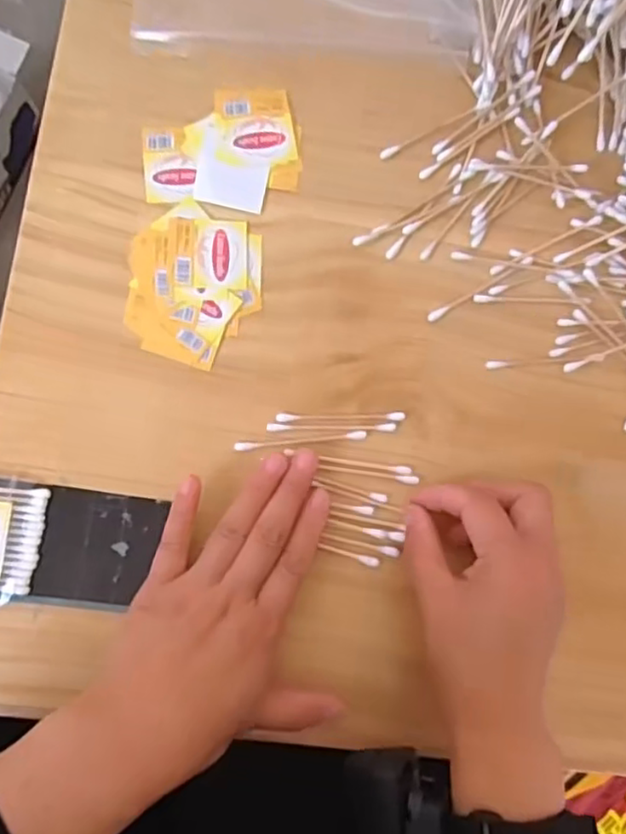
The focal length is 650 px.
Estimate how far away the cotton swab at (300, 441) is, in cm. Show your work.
Opposite edges: (233, 447), (367, 434)
Physical size ≈ 7.4 cm
Apparent size = √((367 − 233)² + (447 − 434)²) = 135 px
Distance from the camera = focal length × physical size / apparent size = 650 × 7.4 / 135 = 35.6 cm
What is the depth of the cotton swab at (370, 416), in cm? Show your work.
Opposite edges: (275, 417), (406, 416)
Physical size ≈ 7.2 cm
Apparent size = √((406 − 275)² + (417 − 416)²) = 131 px
Distance from the camera = focal length × physical size / apparent size = 650 × 7.2 / 131 = 35.7 cm
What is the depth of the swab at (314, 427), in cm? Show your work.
Opposite edges: (267, 427), (396, 427)
Physical size ≈ 7.2 cm
Apparent size = 396 − 267 = 129 px
Distance from the camera = focal length × physical size / apparent size = 650 × 7.2 / 129 = 36.3 cm
